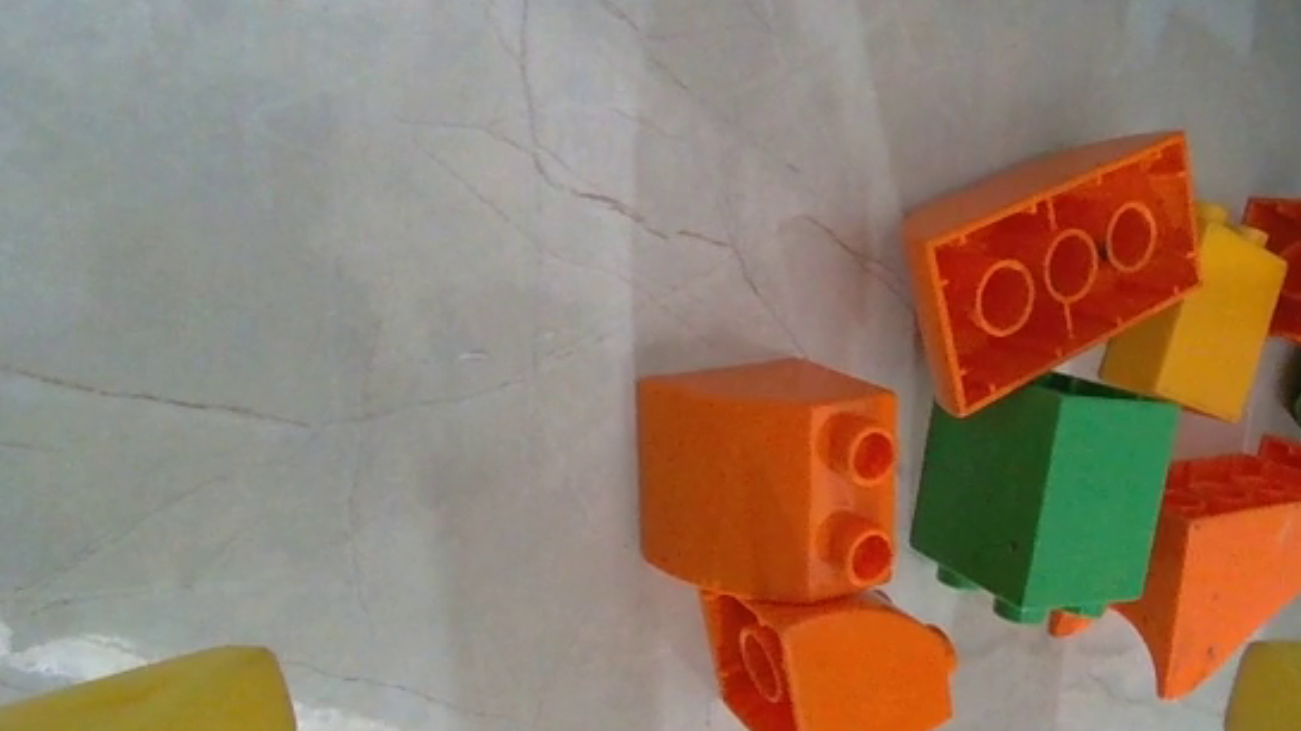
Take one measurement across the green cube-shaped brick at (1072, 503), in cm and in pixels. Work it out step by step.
Real size ≈ 4.4 cm
Endpoints: (922, 473), (1156, 521)
Apparent size = √((1156 - 922)² + (521 - 473)²) = 239 px
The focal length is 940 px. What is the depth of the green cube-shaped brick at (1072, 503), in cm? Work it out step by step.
Distance = focal length · real size / apparent size = 940 · 4.4 / 239 = 17.3 cm
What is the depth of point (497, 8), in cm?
13.4
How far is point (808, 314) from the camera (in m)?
0.167
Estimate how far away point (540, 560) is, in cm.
15.1
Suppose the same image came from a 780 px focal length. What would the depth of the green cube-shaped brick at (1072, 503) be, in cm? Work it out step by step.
Distance = focal length · real size / apparent size = 780 · 4.4 / 239 = 14.4 cm
